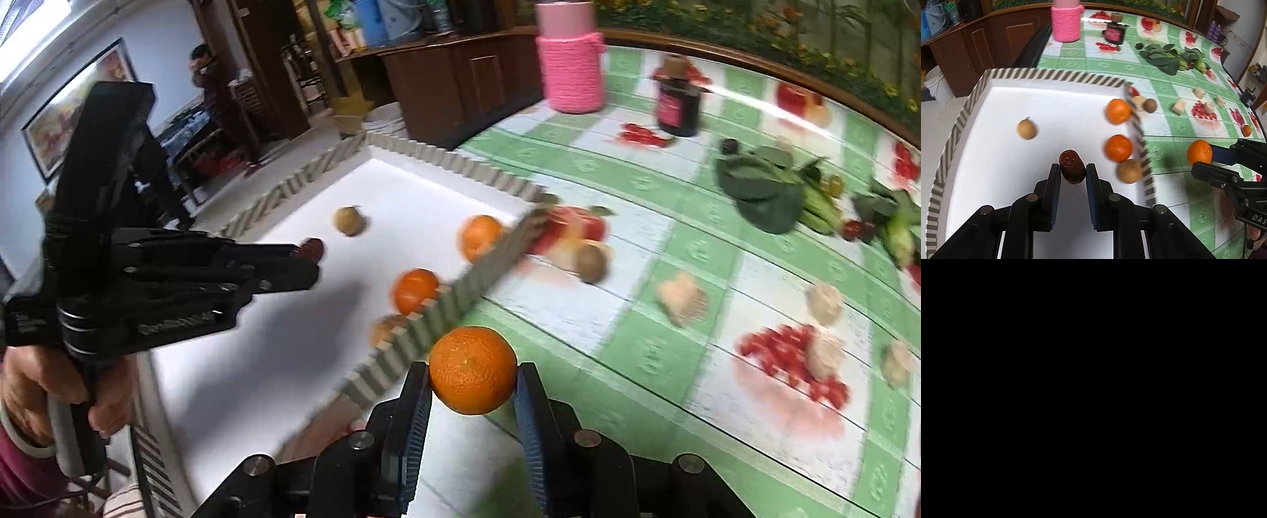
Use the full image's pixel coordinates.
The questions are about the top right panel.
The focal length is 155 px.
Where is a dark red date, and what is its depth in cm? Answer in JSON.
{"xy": [1071, 166], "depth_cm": 11.8}
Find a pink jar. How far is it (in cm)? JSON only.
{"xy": [1066, 11], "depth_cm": 29.0}
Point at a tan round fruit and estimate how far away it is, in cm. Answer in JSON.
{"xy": [1129, 170], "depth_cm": 15.0}
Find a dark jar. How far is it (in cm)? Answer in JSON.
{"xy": [1114, 33], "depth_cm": 34.9}
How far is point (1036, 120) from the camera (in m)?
0.20
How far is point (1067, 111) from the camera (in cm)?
21.5
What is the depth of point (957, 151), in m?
0.15
